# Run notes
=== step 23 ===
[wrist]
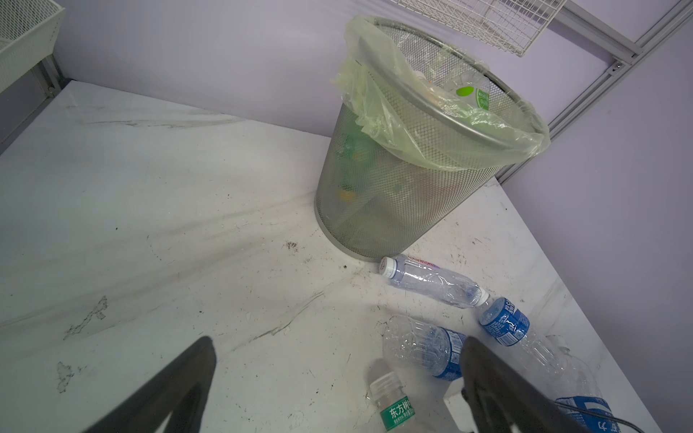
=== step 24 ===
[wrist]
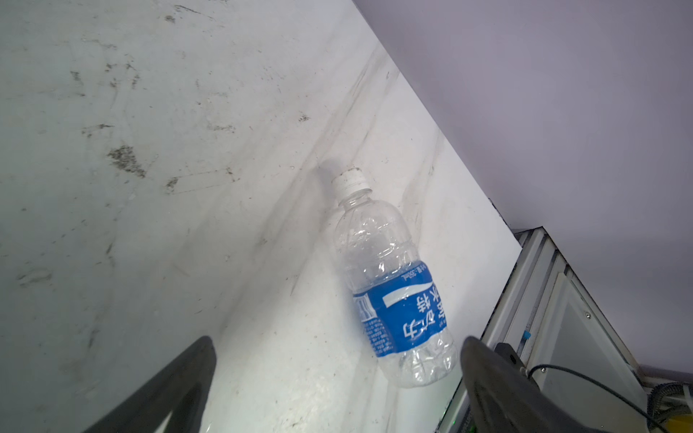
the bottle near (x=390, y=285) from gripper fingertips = 9 centimeters
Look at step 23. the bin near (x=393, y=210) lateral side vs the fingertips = Right
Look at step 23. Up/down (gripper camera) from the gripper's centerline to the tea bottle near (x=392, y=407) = Down
